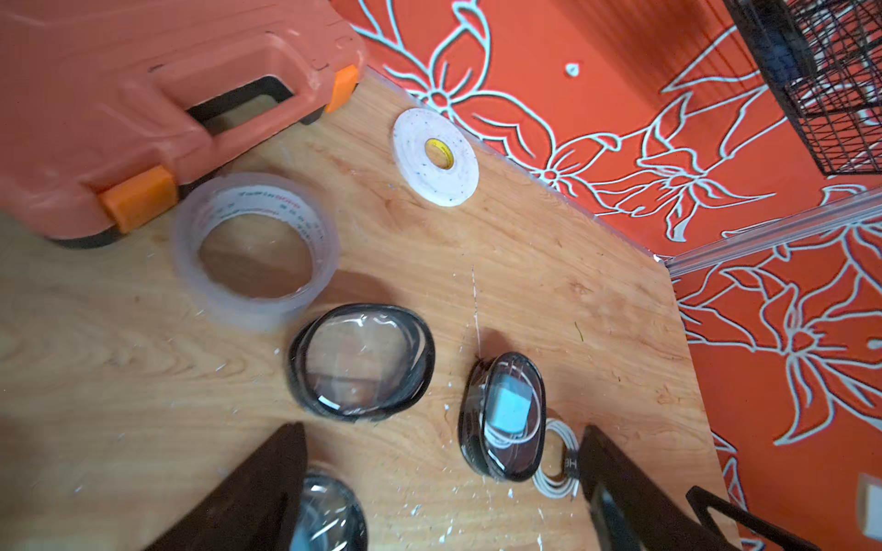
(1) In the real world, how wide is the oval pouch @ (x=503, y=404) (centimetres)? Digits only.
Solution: 8.5
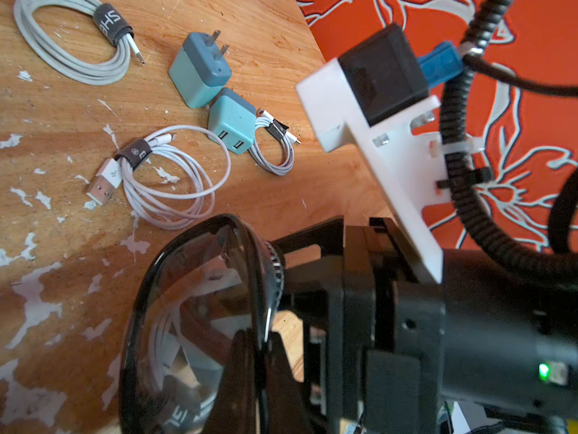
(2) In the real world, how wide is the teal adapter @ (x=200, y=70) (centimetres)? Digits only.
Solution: 5.0
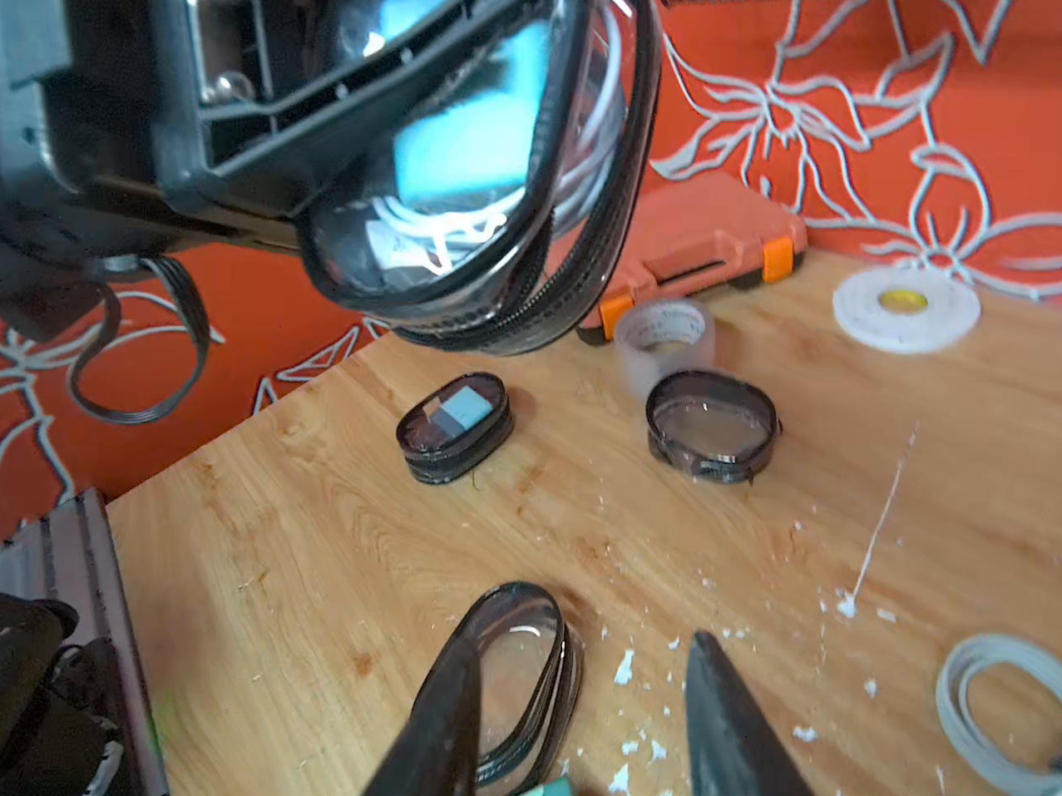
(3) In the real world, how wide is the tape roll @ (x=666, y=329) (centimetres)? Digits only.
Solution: 9.5
